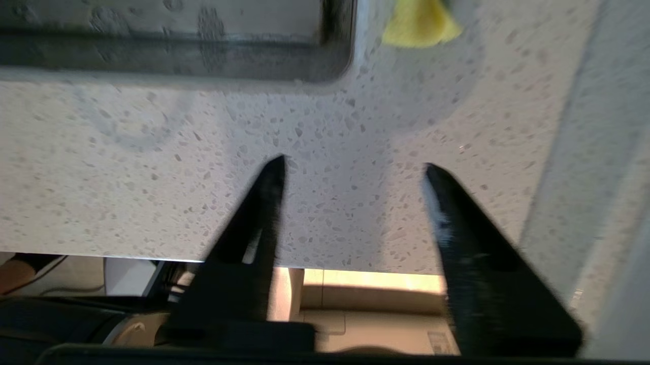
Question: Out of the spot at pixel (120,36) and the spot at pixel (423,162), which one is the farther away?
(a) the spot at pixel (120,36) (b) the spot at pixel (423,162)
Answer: a

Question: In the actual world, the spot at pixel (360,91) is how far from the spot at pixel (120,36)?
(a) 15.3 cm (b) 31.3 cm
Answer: b

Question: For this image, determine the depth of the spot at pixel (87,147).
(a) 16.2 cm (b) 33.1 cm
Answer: a

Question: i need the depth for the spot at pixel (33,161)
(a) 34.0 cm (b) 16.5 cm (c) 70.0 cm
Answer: b

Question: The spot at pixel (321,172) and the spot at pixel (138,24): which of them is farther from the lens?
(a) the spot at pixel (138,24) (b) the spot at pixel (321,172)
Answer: a

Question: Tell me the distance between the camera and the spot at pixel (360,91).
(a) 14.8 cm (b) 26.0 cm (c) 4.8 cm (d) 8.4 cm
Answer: a

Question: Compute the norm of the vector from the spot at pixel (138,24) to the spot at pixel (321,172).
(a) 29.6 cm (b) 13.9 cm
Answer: a

